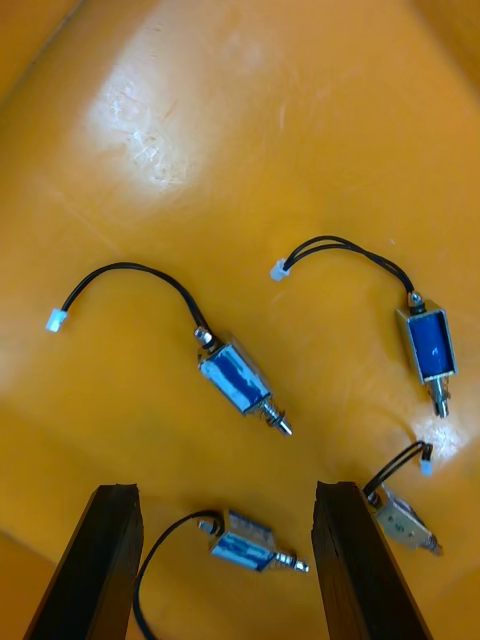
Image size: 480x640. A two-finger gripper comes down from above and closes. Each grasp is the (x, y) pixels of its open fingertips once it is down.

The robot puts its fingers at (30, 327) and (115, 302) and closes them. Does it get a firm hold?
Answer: Yes

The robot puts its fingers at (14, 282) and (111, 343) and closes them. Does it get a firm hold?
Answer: Yes

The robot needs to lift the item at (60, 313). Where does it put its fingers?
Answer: [[35, 287], [100, 322]]

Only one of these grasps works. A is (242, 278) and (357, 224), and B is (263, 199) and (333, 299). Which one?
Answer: B

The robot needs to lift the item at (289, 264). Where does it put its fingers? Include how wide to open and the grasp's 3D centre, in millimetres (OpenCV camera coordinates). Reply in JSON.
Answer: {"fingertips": [[272, 225], [312, 285]], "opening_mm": 29, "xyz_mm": [24, -21, 153]}

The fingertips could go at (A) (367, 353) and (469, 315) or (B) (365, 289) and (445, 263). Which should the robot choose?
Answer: A

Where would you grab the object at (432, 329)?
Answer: [[380, 368], [463, 341]]

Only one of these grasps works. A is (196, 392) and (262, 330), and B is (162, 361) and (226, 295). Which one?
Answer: A

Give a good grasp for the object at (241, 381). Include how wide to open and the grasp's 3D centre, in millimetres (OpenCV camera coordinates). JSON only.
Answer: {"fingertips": [[184, 382], [260, 324]], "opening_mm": 39, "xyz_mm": [-3, 18, 159]}

